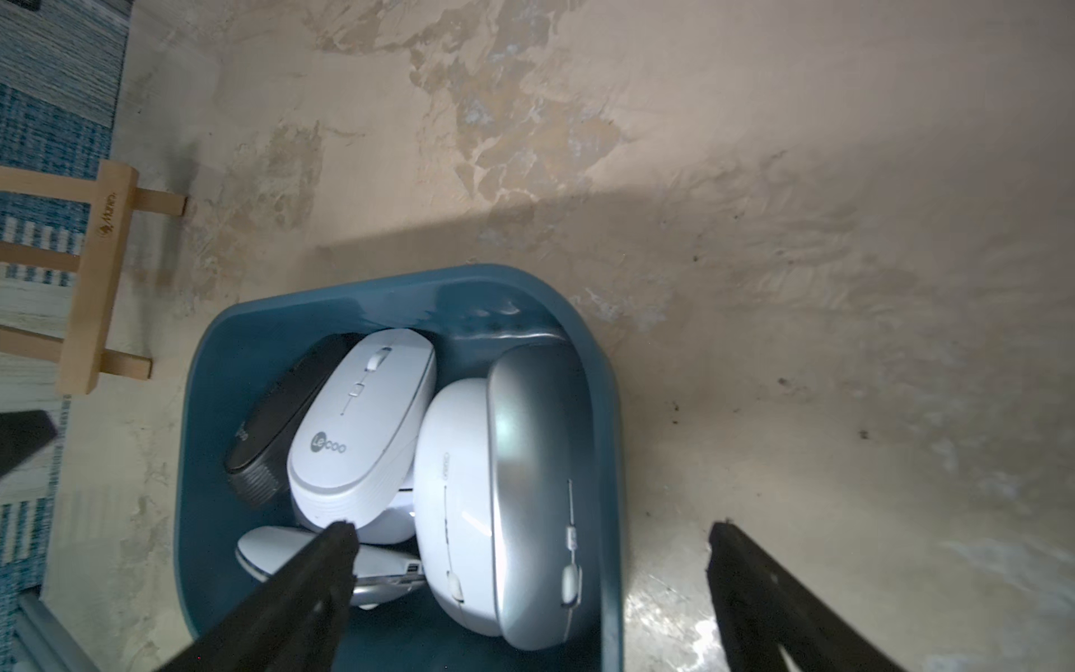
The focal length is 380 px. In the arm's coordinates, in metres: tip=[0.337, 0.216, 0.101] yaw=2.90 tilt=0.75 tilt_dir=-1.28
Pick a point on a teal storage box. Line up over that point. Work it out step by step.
Teal storage box: pixel (476, 323)
Where the gripper would land: (615, 483)
Error right in the image ≈ -0.066 m
Error up in the image ≈ 0.071 m
Image right, in the arm's axes = (cos(yaw), sin(yaw)) = (cos(2.90), sin(2.90)) = (-0.971, 0.239)
Image up, in the arm's axes = (-sin(yaw), cos(yaw)) = (-0.239, -0.971)
Move = error right × image right + error up × image up = -0.066 × (-0.971, 0.239) + 0.071 × (-0.239, -0.971) = (0.047, -0.085) m
Goal = tip + move = (0.337, 0.216) + (0.047, -0.085) = (0.384, 0.131) m
Distance to move = √(0.047² + (-0.085)²) = 0.097 m
Lined up already (within 0.02 m)? 0.097 ≥ 0.02, so no
